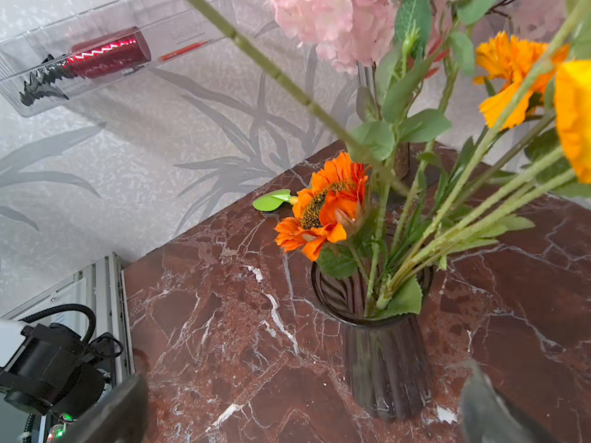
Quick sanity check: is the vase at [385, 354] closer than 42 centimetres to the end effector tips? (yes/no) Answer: Yes
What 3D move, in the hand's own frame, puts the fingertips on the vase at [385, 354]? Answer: Right 7.2 centimetres, down 14.6 centimetres and forward 13.5 centimetres
